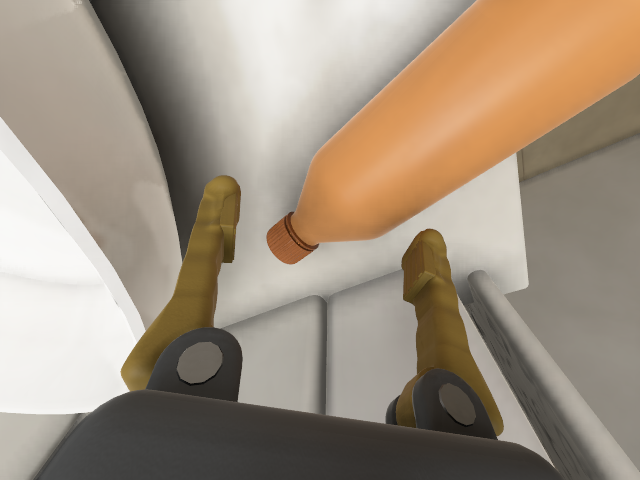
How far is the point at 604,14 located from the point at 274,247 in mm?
185

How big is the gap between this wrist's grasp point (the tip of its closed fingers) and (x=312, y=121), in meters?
0.09

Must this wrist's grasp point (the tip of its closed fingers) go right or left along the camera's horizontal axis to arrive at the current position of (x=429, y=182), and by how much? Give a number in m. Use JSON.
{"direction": "right", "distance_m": 0.051}

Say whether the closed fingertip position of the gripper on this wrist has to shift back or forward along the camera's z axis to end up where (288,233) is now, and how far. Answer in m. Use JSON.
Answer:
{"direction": "forward", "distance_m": 0.033}

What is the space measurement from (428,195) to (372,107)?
56 mm

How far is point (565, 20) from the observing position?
83 mm

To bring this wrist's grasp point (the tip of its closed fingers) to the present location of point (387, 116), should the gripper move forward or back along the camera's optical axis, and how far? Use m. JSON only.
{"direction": "back", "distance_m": 0.021}

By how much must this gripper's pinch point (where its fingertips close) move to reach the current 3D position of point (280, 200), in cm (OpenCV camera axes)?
(-4.1, -2.6, 7.3)

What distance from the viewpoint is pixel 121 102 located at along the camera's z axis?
0.11 meters

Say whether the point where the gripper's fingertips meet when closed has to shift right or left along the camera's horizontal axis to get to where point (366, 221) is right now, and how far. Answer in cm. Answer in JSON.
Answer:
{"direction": "right", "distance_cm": 2.2}

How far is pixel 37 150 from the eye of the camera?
71 millimetres

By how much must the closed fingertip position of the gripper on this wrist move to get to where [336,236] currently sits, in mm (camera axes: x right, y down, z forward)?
(6, 7, 17)

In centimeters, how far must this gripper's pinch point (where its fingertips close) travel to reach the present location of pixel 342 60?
10.7

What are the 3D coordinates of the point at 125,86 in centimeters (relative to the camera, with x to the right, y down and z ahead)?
(-10.9, -8.6, 12.9)

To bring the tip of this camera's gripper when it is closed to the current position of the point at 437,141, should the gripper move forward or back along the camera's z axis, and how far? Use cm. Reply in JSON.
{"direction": "back", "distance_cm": 2.9}

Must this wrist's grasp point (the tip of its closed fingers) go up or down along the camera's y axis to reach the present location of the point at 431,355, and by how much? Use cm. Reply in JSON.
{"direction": "down", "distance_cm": 4.9}

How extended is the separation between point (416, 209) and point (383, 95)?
0.209 feet

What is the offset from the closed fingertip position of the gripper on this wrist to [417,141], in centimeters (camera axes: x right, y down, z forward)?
(4.1, -3.7, -2.7)

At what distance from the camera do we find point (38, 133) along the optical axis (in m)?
0.07

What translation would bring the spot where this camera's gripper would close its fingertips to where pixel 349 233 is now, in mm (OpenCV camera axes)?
(14, 6, 9)
